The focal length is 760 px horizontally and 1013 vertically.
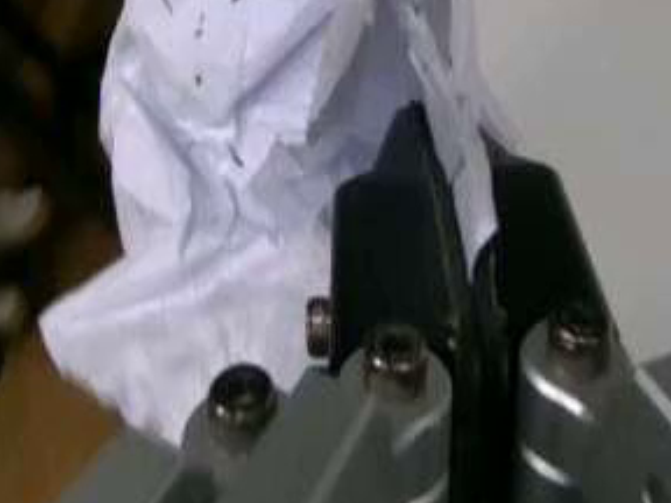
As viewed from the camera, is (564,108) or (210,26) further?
(564,108)

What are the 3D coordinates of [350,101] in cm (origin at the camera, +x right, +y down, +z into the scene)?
(0.3, -2.2, 14.4)

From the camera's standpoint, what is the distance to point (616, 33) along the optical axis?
31.3 cm

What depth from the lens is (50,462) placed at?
1.734 metres

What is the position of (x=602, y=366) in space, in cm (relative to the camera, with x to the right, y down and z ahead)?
(3.3, 1.0, 9.4)

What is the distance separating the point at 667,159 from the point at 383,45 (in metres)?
0.180

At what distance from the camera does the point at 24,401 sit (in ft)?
6.190

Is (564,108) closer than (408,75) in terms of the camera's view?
No

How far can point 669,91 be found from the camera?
28.8 centimetres

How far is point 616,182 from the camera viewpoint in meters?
0.287

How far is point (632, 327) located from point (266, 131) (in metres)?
0.160

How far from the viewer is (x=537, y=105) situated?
12.75 inches

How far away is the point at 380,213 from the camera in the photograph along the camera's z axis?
117mm

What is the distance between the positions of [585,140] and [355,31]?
190 millimetres

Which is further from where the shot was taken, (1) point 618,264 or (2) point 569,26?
(2) point 569,26

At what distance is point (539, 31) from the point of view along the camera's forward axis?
0.338 m

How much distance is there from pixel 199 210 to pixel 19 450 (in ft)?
5.978
